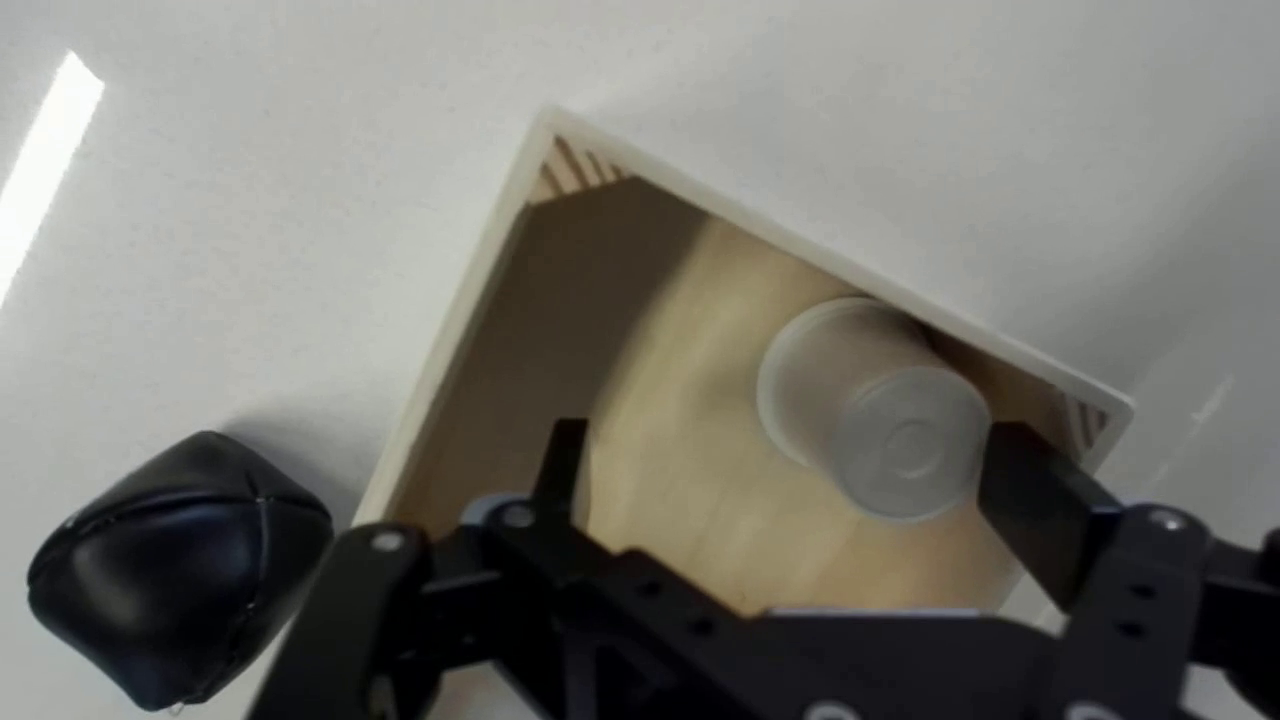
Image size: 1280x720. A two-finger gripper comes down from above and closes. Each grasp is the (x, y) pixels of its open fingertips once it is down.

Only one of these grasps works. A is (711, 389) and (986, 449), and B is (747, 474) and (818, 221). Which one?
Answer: A

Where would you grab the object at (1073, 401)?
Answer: [[820, 521], [1012, 290]]

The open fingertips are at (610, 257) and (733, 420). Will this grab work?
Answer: No

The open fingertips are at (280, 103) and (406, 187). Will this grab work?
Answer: No

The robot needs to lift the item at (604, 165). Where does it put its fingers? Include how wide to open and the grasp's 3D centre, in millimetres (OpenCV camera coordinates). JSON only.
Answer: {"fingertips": [[556, 87], [581, 238]], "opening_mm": 31, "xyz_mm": [-16, -42, 156]}

